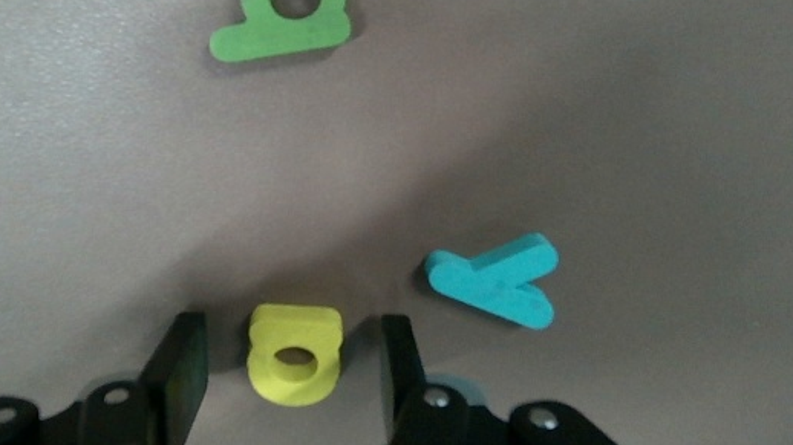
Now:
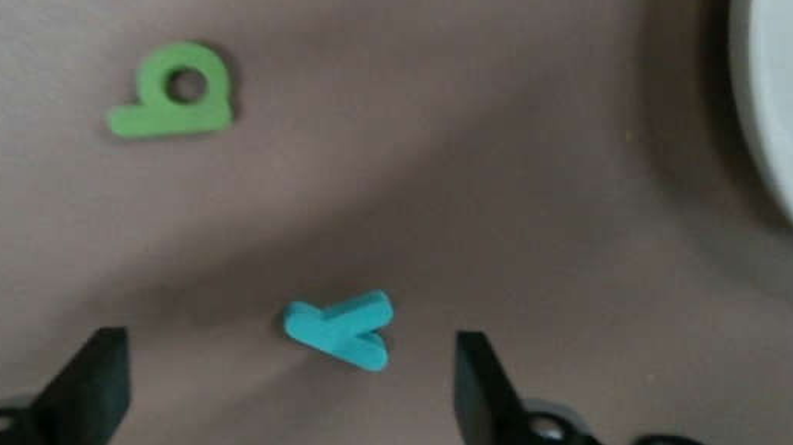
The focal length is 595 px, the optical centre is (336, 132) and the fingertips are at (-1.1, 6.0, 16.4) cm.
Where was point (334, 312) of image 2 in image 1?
[485, 261]
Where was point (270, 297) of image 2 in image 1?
[408, 246]
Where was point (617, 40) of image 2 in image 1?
out of view
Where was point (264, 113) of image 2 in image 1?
[388, 25]
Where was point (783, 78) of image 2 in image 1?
out of view
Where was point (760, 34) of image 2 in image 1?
out of view
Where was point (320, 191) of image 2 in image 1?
[460, 117]
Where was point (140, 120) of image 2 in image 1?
[246, 41]
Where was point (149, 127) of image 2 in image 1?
[257, 49]
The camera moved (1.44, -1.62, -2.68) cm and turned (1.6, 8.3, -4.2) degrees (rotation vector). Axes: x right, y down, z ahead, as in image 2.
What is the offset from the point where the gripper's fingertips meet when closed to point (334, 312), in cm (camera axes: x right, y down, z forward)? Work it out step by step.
Same point in image 1: (485, 261)
Lens distortion: small
Without the rotation = (485, 261) rotated by (-1.6, -8.3, 4.2) degrees = (387, 282)
Disparity in x = 387 − 334 = 53 px
Pixels from centre = 387 − 336 = 51 px
Depth = (focal length × move right − pixels from centre × move ahead) / disparity = (595 × 1.44 − 51 × (-2.68)) / 53 = (856.8 − (-136.68)) / 53 = 993.48 / 53 = 18.7 cm
Right of the camera = (x − centre x) × depth / focal length = (334 − 336) × 18.7 / 595 = -0.1 cm
Down from the camera = (y − centre y) × depth / focal length = (312 − 132) × 18.7 / 595 = 5.7 cm
Offset = (right, down, depth) − fingertips = (-0.1, 5.7, 18.7) − (-1.1, 6.0, 16.4) = (1.0, -0.3, 2.3) cm
Between the fingers? no
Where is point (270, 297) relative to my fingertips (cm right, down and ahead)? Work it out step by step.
Same point in image 1: (408, 246)
Lens distortion: small
Without the rotation = (408, 246) rotated by (-1.6, -8.3, 4.2) degrees = (313, 264)
Disparity in x = 313 − 270 = 43 px
Pixels from centre = 313 − 336 = -23 px
Depth = (focal length × move right − pixels from centre × move ahead) / disparity = (595 × 1.44 − (-23) × (-2.68)) / 43 = (856.8 − 61.64) / 43 = 795.16 / 43 = 18.5 cm
Right of the camera = (x − centre x) × depth / focal length = (270 − 336) × 18.5 / 595 = -2.1 cm
Down from the camera = (y − centre y) × depth / focal length = (297 − 132) × 18.5 / 595 = 5.1 cm
Offset = (right, down, depth) − fingertips = (-2.1, 5.1, 18.5) − (-1.1, 6.0, 16.4) = (-1.0, -0.9, 2.1) cm
Between the fingers? no
